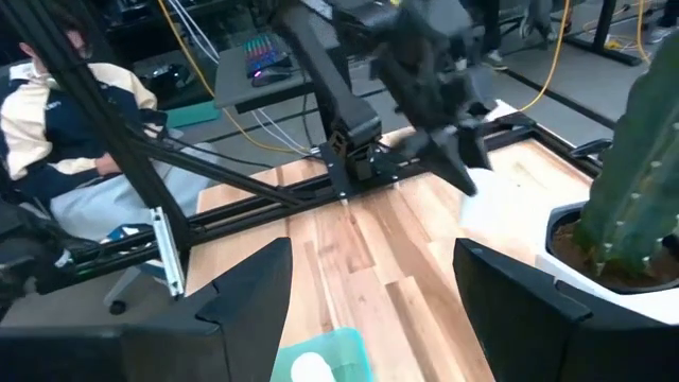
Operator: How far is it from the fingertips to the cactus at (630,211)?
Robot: Around 284 mm.
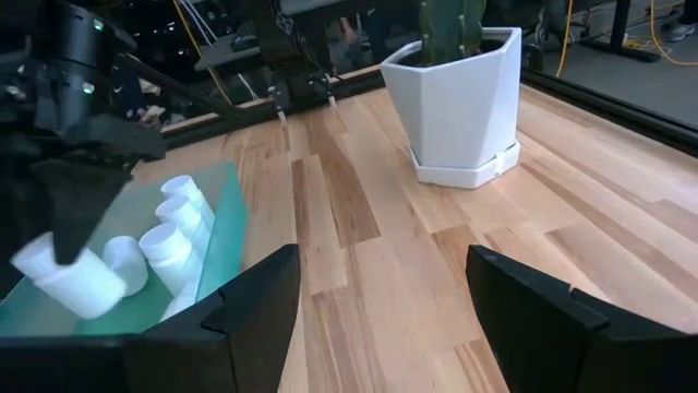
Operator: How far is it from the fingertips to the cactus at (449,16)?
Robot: Around 299 mm.
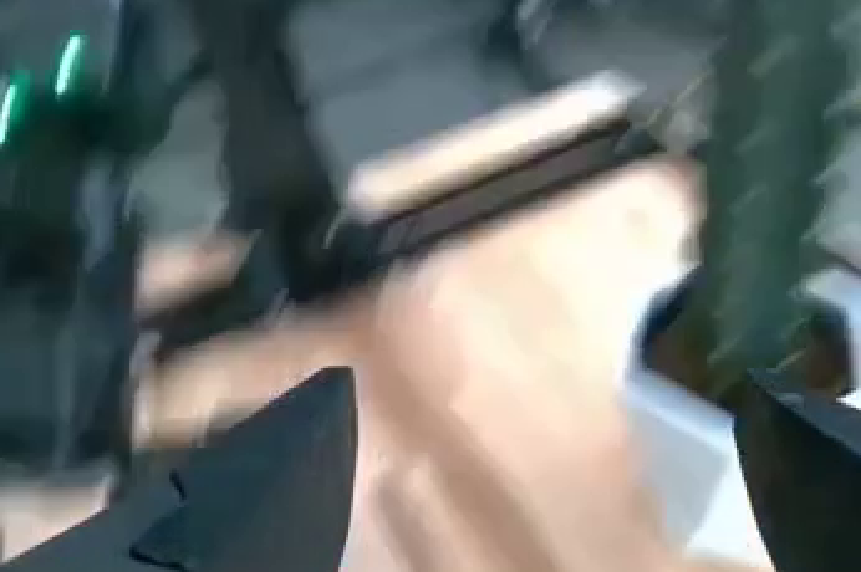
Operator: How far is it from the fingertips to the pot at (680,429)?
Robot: Around 351 mm.
